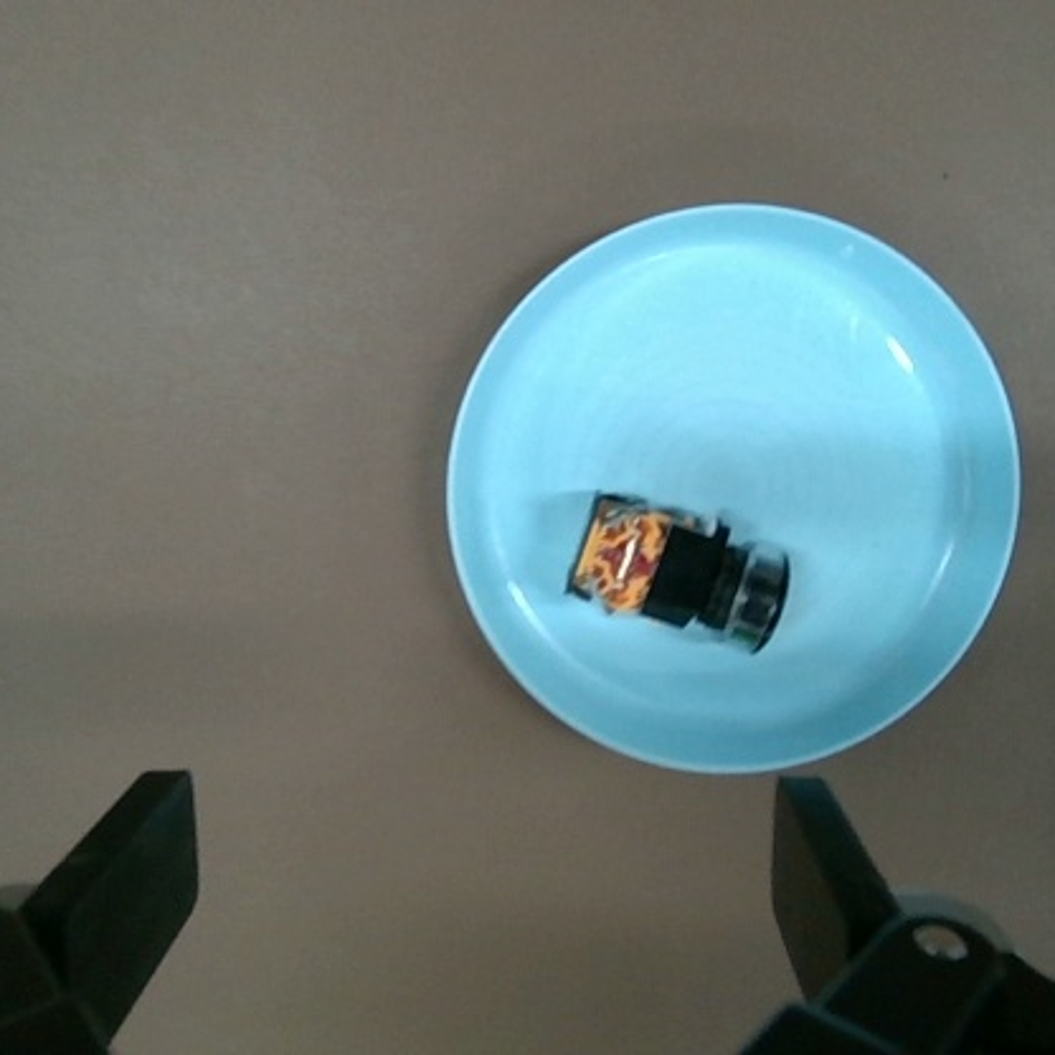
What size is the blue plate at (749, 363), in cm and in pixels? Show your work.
Physical size ≈ 18.7 cm
Opposite edges: (447, 488), (1018, 488)
Size in the image = 1018 - 447 = 571 px
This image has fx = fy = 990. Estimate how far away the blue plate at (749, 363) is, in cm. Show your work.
Depth = focal length * physical size / size in the image = 990 * 18.7 / 571 = 32.4 cm
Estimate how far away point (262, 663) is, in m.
0.340
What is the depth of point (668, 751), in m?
0.326
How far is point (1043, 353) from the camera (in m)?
0.335
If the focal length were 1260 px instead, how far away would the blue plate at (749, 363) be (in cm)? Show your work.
Depth = focal length * physical size / size in the image = 1260 * 18.7 / 571 = 41.3 cm
